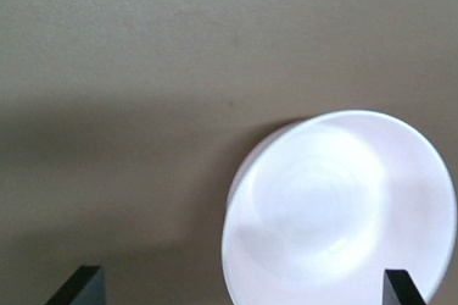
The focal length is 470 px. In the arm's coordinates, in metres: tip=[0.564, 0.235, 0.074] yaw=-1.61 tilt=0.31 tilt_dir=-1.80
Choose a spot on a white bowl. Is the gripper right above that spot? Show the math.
White bowl: pixel (342, 198)
Spot straight below the gripper: (207, 198)
Offset right in the picture ≈ 0.075 m
Offset up in the picture ≈ -0.009 m
Picture right, in the arm's axes = (cos(yaw), sin(yaw)) = (cos(-1.61), sin(-1.61)) = (-0.039, -0.999)
Picture up, in the arm's axes = (-sin(yaw), cos(yaw)) = (0.999, -0.039)
Move = offset right × picture right + offset up × picture up = 0.075 × (-0.039, -0.999) + (-0.009) × (0.999, -0.039) = (-0.012, -0.075) m
New position = tip + move = (0.564, 0.235) + (-0.012, -0.075) = (0.552, 0.160) m
Length of the move = √((-0.012)² + (-0.075)²) = 0.076 m
Lined up (within 0.02 m)? 0.076 ≥ 0.02, so no
